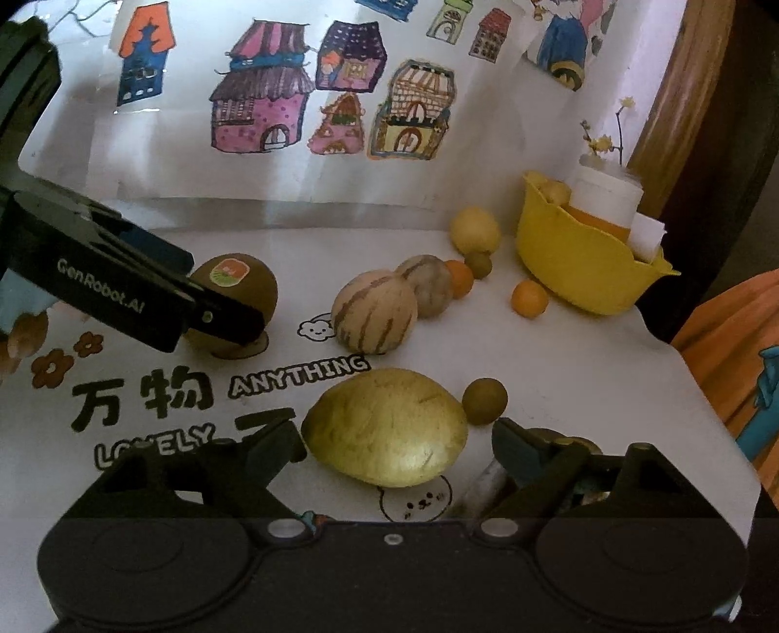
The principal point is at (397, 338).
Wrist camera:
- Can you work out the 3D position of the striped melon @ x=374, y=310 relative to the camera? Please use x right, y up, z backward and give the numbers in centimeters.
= -1.1, 1.4, -20.7
